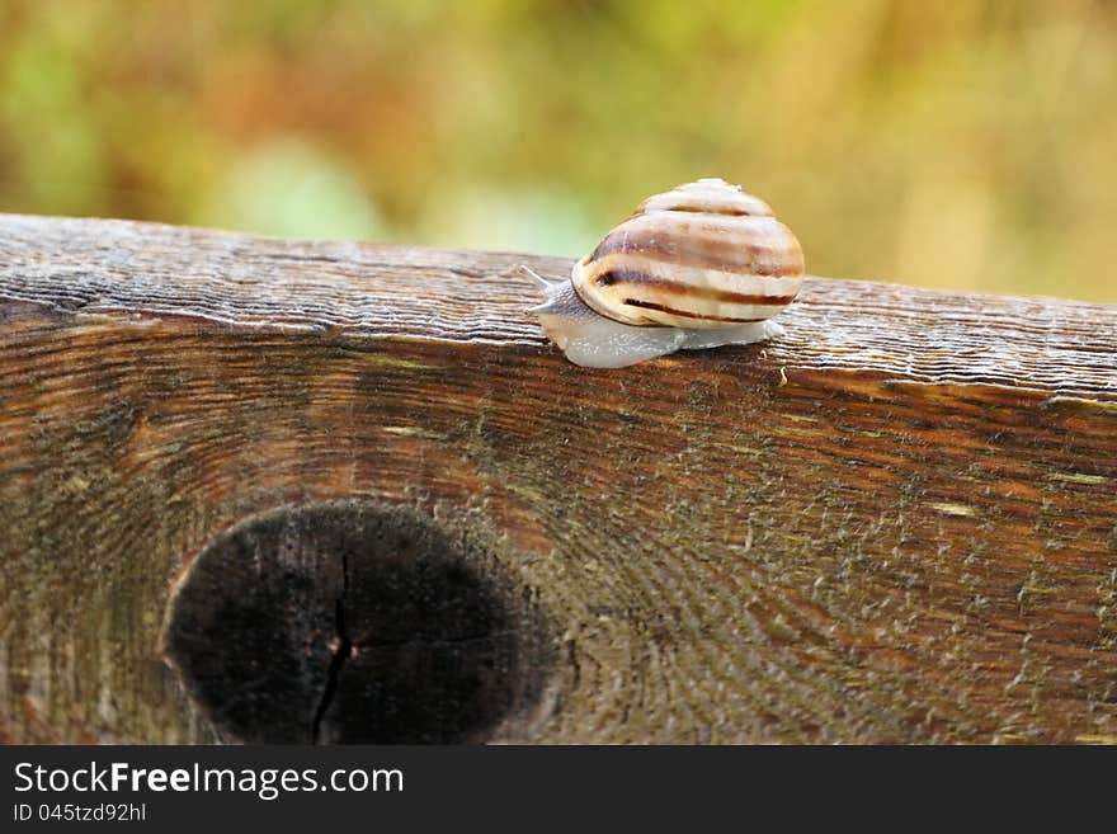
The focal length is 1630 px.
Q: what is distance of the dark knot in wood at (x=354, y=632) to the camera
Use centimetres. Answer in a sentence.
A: The dark knot in wood at (x=354, y=632) has a depth from the camera of 15 cm.
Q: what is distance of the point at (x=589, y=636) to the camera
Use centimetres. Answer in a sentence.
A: The point at (x=589, y=636) has a depth from the camera of 15 cm.
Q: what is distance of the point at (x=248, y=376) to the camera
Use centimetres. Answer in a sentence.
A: The point at (x=248, y=376) has a depth from the camera of 15 cm.
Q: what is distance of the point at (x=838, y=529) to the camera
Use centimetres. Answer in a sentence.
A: The point at (x=838, y=529) has a depth from the camera of 15 cm.
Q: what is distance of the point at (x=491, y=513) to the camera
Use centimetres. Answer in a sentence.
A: The point at (x=491, y=513) has a depth from the camera of 15 cm.
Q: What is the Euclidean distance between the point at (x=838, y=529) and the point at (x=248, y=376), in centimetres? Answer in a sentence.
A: The estimated distance from the point at (x=248, y=376) to the point at (x=838, y=529) is 5 cm.
